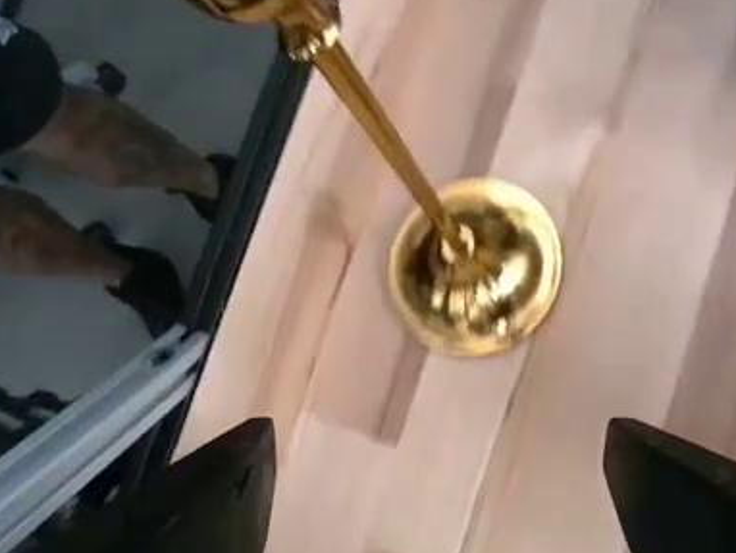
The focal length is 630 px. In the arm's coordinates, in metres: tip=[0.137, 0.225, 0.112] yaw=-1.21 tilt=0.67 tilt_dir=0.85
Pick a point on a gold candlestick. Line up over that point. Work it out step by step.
Gold candlestick: at (499, 263)
Spot straight below the gripper: (551, 459)
Error right in the image ≈ -0.014 m
Error up in the image ≈ 0.074 m
Image right, in the arm's axes = (cos(yaw), sin(yaw)) = (cos(-1.21), sin(-1.21)) = (0.353, -0.936)
Image up, in the arm's axes = (-sin(yaw), cos(yaw)) = (0.936, 0.353)
Move = error right · image right + error up · image up = -0.014 · (0.353, -0.936) + 0.074 · (0.936, 0.353) = (0.064, 0.039) m
New position = tip + move = (0.137, 0.225) + (0.064, 0.039) = (0.201, 0.264) m
Distance to move = √(0.064² + 0.039²) = 0.075 m
Lined up already (within 0.02 m)? 0.075 ≥ 0.02, so no
